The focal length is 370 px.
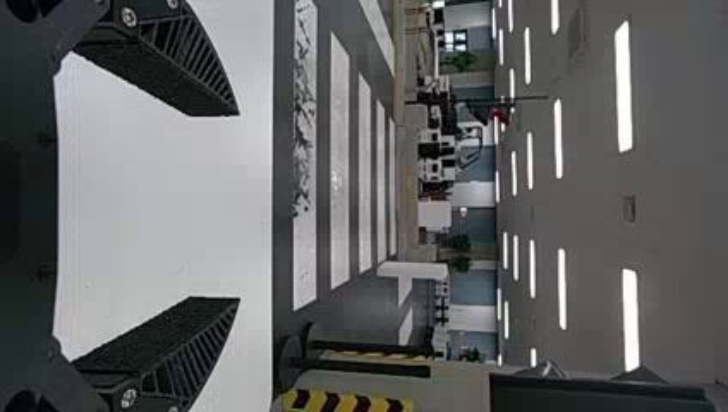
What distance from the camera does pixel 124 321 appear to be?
0.35 m

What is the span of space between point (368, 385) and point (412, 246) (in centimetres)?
530.0

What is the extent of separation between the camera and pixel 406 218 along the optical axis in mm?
7213

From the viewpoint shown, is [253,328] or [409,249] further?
[409,249]

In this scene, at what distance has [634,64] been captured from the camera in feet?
11.41

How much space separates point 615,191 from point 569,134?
1.88 m

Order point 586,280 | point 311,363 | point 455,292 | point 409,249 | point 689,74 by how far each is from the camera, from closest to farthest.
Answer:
point 311,363
point 689,74
point 586,280
point 409,249
point 455,292

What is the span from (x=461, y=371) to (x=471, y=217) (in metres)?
11.40

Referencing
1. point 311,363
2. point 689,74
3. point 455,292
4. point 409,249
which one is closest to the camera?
point 311,363

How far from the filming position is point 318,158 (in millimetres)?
2927

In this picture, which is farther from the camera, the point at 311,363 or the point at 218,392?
the point at 311,363

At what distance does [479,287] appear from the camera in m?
13.40

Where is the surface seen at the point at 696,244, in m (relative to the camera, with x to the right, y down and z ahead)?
(2.292, 0.283, 2.596)

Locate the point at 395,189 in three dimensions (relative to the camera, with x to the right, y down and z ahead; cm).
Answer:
(44.6, -25.4, 644.9)

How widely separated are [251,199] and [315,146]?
2.33 m

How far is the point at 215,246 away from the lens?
48.5cm

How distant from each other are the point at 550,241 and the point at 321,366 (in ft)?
18.87

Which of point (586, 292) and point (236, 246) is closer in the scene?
point (236, 246)

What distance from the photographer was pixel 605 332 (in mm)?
4208

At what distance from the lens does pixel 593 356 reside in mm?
4615

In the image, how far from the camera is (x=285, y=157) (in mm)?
2366

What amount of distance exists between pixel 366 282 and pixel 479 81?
10968 millimetres

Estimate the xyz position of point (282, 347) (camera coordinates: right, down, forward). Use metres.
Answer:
(-0.535, 0.877, 2.275)
